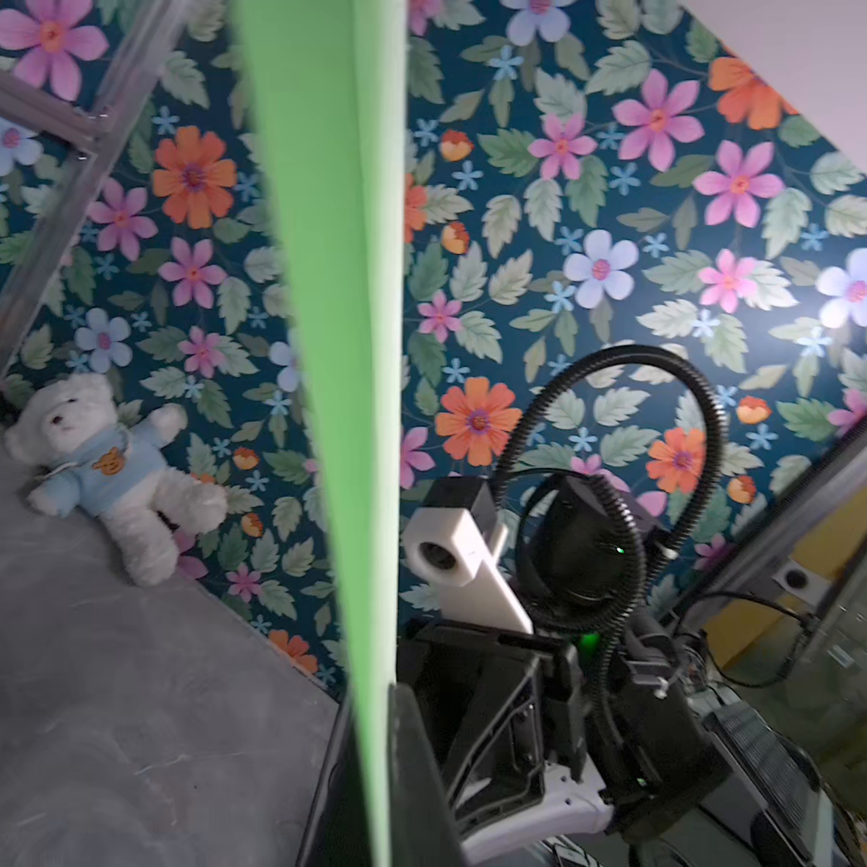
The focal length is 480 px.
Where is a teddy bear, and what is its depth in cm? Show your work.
Location: (110, 474)
Opposite edges: (29, 401), (207, 531)
Size in pixels = sqrt((207 - 29)^2 + (531 - 401)^2) = 220 px
Actual size ≈ 30.1 cm
Depth = focal length * actual size / size in pixels = 480 * 30.1 / 220 = 65.7 cm
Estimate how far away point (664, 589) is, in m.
0.708
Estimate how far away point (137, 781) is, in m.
0.491
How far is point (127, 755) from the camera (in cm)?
50.3
